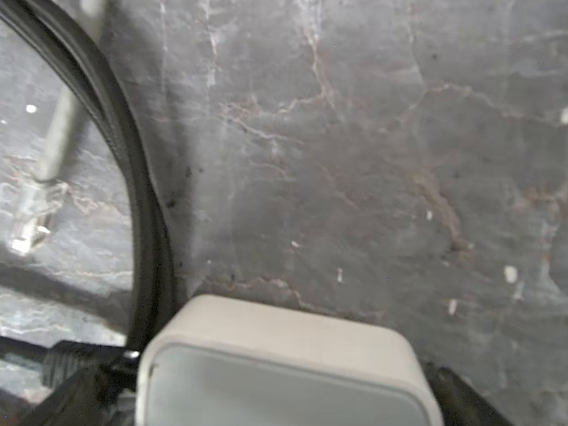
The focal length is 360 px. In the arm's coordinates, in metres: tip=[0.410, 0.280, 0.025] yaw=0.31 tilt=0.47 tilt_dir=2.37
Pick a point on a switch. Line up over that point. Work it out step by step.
Switch: at (285, 413)
Going straight down, the gripper lands at: (263, 385)
Offset right in the image ≈ 0.008 m
Offset up in the image ≈ 0.003 m
Image right, in the arm's axes = (cos(yaw), sin(yaw)) = (cos(0.31), sin(0.31)) = (0.952, 0.305)
Image up, in the arm's axes = (-sin(yaw), cos(yaw)) = (-0.305, 0.952)
Move = offset right × image right + offset up × image up = 0.008 × (0.952, 0.305) + 0.003 × (-0.305, 0.952) = (0.007, 0.005) m
Target = tip + move = (0.410, 0.280) + (0.007, 0.005) = (0.417, 0.285) m
Length of the move = √(0.007² + 0.005²) = 0.009 m
Already lined up (within 0.02 m)? 0.009 < 0.02, so yes
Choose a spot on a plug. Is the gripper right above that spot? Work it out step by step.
Plug: at (34, 213)
Going straight down, the gripper lands at: (263, 385)
Offset right in the image ≈ -0.081 m
Offset up in the image ≈ 0.039 m
Image right, in the arm's axes = (cos(yaw), sin(yaw)) = (cos(0.31), sin(0.31)) = (0.952, 0.305)
Image up, in the arm's axes = (-sin(yaw), cos(yaw)) = (-0.305, 0.952)
Move = offset right × image right + offset up × image up = -0.081 × (0.952, 0.305) + 0.039 × (-0.305, 0.952) = (-0.089, 0.012) m
Target = tip + move = (0.410, 0.280) + (-0.089, 0.012) = (0.321, 0.292) m
Length of the move = √((-0.089)² + 0.012²) = 0.090 m
Lined up (within 0.02 m)? 0.090 ≥ 0.02, so no
